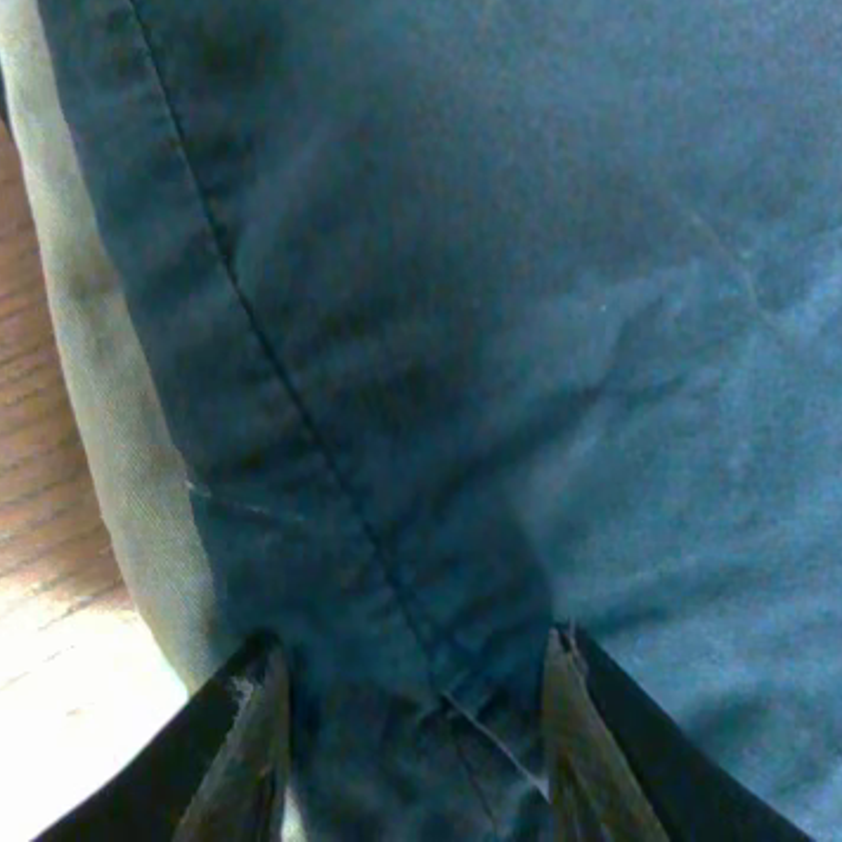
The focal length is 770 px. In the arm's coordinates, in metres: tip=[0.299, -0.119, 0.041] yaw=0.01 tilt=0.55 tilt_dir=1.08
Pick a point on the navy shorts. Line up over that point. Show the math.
Navy shorts: at (724, 346)
Where the gripper would land: (407, 694)
Offset right in the image: about 0.048 m
Offset up in the image: about 0.046 m
Image right, in the arm's axes = (cos(yaw), sin(yaw)) = (cos(0.01), sin(0.01)) = (1.000, 0.010)
Image up, in the arm's axes = (-sin(yaw), cos(yaw)) = (-0.010, 1.000)
Move = offset right * image right + offset up * image up = 0.048 * (1.000, 0.010) + 0.046 * (-0.010, 1.000) = (0.048, 0.046) m
Goal = tip + move = (0.299, -0.119) + (0.048, 0.046) = (0.347, -0.073) m
Distance to move = sqrt(0.048^2 + 0.046^2) = 0.066 m
Lined up before the move (within 0.02 m)? 0.066 >= 0.02, so no
